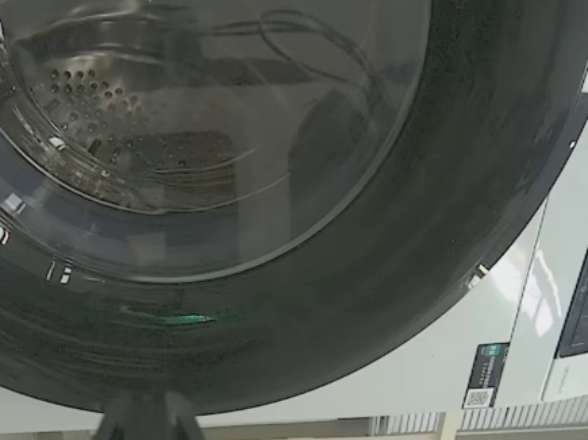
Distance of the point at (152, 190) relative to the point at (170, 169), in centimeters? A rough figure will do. 2 centimeters
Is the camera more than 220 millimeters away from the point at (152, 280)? yes
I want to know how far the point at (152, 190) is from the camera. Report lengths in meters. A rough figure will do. 0.44 meters
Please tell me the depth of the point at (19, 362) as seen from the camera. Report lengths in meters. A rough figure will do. 0.41 meters
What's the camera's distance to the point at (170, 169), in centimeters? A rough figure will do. 44 centimeters
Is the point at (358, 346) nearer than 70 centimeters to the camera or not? yes
